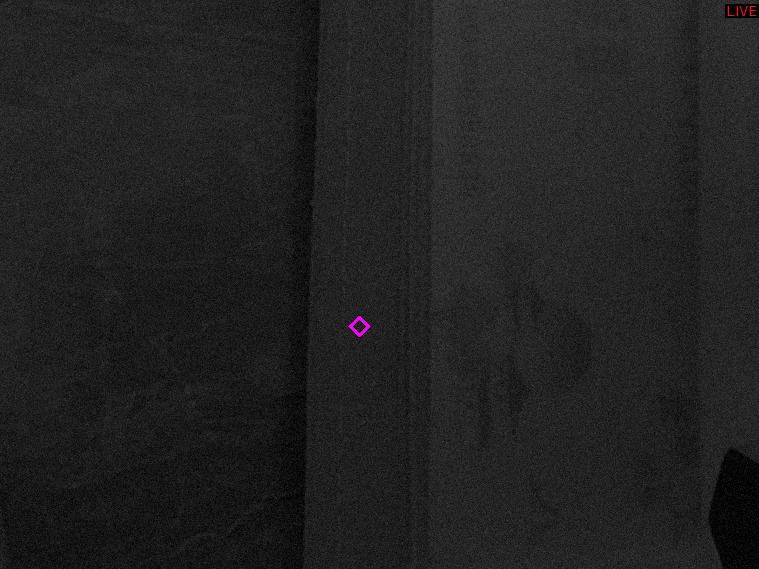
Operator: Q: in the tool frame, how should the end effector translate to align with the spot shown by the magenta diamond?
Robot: right: 0.001 m, up: 0.017 m
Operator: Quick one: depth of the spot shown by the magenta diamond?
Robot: approx. 0.097 m
